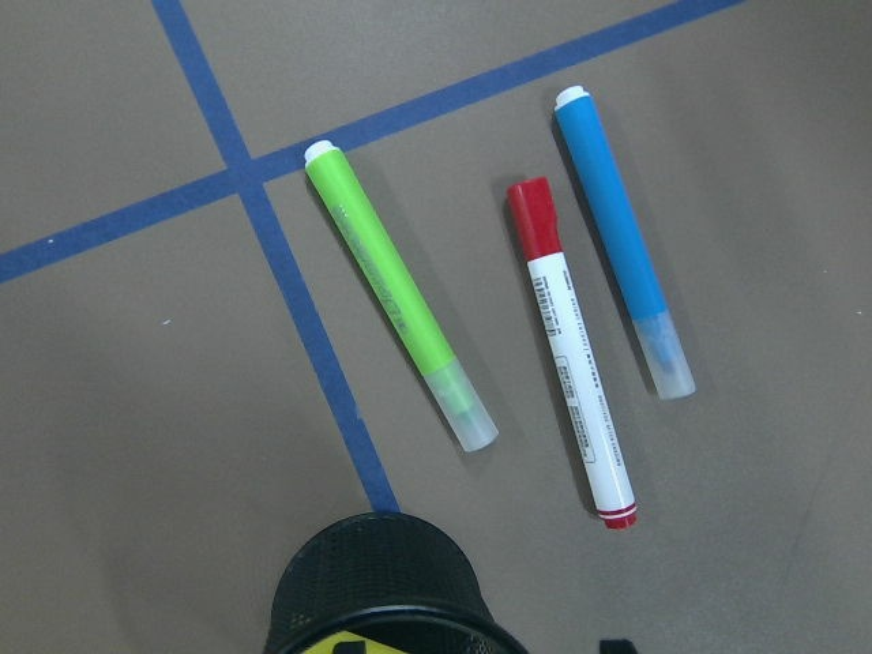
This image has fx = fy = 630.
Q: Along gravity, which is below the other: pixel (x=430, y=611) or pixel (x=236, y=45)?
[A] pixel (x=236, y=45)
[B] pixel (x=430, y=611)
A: A
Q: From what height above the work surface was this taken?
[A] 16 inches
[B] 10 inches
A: B
